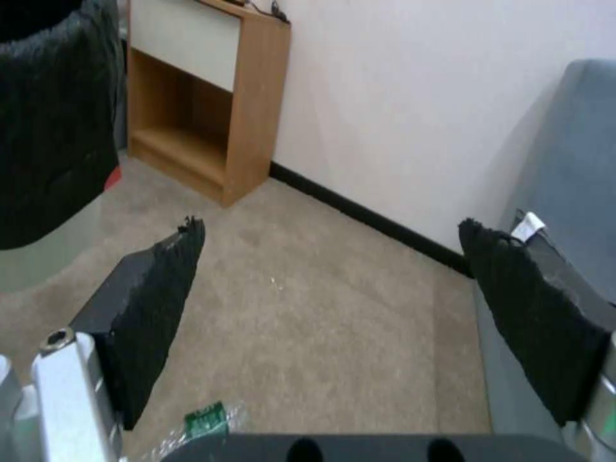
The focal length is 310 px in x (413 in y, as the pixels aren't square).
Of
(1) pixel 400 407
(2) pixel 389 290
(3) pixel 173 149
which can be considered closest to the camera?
(1) pixel 400 407

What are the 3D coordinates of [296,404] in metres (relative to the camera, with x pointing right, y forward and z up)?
(-0.020, 0.566, -0.235)

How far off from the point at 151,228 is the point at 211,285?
23.2cm

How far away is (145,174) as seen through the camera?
1.01 meters

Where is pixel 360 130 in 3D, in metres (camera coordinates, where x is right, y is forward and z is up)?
(0.185, 1.096, 0.264)

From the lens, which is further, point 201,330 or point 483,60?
point 483,60

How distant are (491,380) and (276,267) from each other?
0.54 metres

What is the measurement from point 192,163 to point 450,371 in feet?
2.79

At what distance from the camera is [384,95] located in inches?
41.10

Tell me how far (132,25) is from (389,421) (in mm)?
1044

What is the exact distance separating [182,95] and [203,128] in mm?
117

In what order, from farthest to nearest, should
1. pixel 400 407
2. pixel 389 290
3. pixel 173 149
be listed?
pixel 173 149, pixel 389 290, pixel 400 407

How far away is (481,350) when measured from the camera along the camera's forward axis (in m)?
0.80

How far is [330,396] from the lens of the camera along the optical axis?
1.962ft

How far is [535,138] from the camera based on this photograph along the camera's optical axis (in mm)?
927

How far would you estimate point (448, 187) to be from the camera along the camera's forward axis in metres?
1.04

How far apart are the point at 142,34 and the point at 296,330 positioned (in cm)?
78.8

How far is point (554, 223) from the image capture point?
732 millimetres

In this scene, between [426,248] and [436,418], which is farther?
[426,248]

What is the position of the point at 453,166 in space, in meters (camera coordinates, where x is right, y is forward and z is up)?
(0.477, 1.021, 0.159)

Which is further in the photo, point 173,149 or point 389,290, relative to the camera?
point 173,149

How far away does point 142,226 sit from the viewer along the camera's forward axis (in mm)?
817

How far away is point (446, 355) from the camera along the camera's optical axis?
2.508ft
